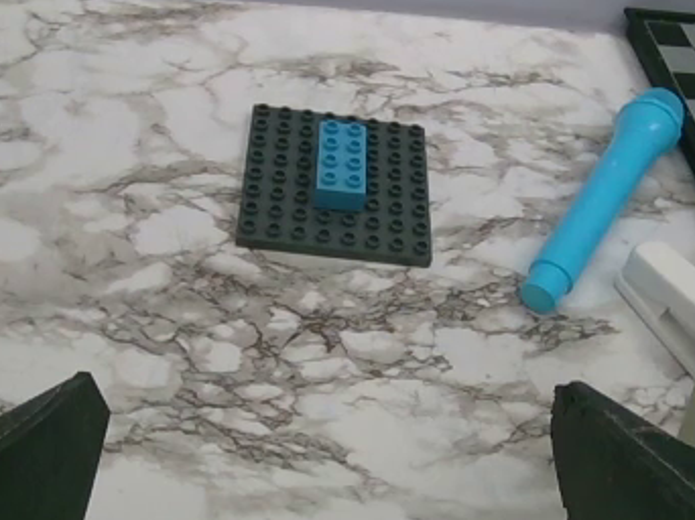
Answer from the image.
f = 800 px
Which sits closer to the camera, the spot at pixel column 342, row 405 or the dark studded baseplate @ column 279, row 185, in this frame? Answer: The spot at pixel column 342, row 405.
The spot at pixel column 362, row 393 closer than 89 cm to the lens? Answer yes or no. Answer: Yes.
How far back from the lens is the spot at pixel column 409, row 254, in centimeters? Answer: 52 cm.
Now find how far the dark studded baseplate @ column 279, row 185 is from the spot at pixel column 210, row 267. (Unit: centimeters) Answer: 8 cm.
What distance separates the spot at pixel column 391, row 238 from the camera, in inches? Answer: 21 in.
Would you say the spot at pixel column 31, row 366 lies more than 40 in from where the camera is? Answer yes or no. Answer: No.
